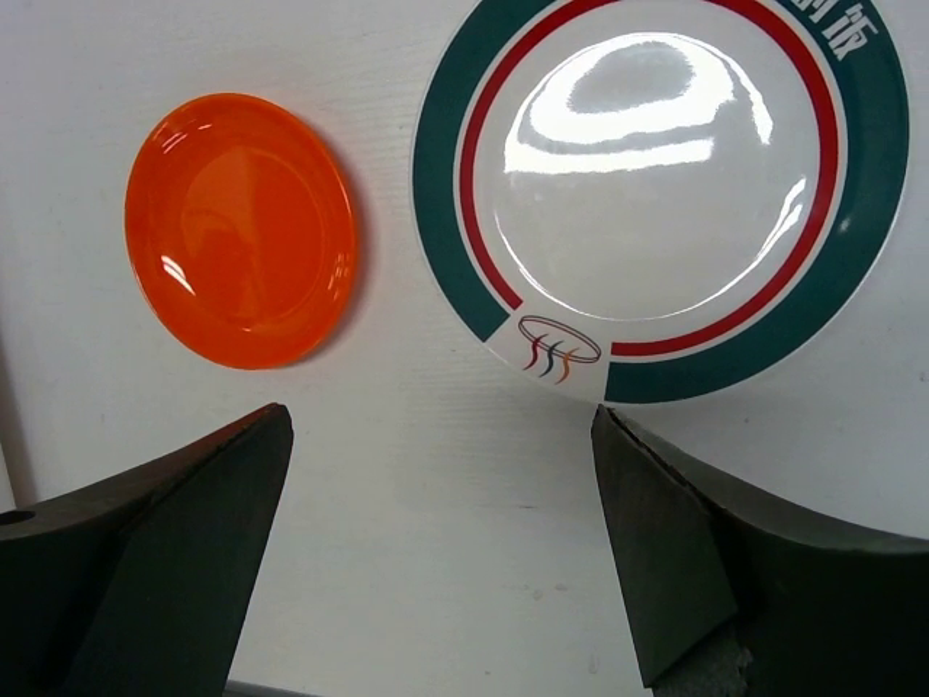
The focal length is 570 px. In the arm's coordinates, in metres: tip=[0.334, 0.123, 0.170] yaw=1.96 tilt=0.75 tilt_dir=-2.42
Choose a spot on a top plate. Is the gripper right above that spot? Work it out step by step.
Top plate: pixel (659, 182)
Where the gripper would land: (530, 343)
Gap right in the image: about 0.054 m
Gap up in the image: about 0.074 m
Image right, in the arm's axes = (cos(yaw), sin(yaw)) = (cos(1.96), sin(1.96)) = (-0.379, 0.925)
Image up, in the arm's axes = (-sin(yaw), cos(yaw)) = (-0.925, -0.379)
Move = gap right * image right + gap up * image up = 0.054 * (-0.379, 0.925) + 0.074 * (-0.925, -0.379) = (-0.089, 0.022) m
New position = tip + move = (0.334, 0.123) + (-0.089, 0.022) = (0.245, 0.145) m
Length of the move = sqrt((-0.089)^2 + 0.022^2) = 0.092 m
Lined up (within 0.02 m)? 0.092 >= 0.02, so no
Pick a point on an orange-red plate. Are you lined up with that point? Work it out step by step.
Orange-red plate: pixel (243, 231)
Where the gripper would land: (530, 343)
Gap right in the image: about -0.172 m
Gap up in the image: about 0.053 m
Image right, in the arm's axes = (cos(yaw), sin(yaw)) = (cos(1.96), sin(1.96)) = (-0.379, 0.925)
Image up, in the arm's axes = (-sin(yaw), cos(yaw)) = (-0.925, -0.379)
Move = gap right * image right + gap up * image up = -0.172 * (-0.379, 0.925) + 0.053 * (-0.925, -0.379) = (0.016, -0.179) m
New position = tip + move = (0.334, 0.123) + (0.016, -0.179) = (0.350, -0.056) m
Length of the move = sqrt(0.016^2 + (-0.179)^2) = 0.180 m
Lined up (within 0.02 m)? 0.180 >= 0.02, so no
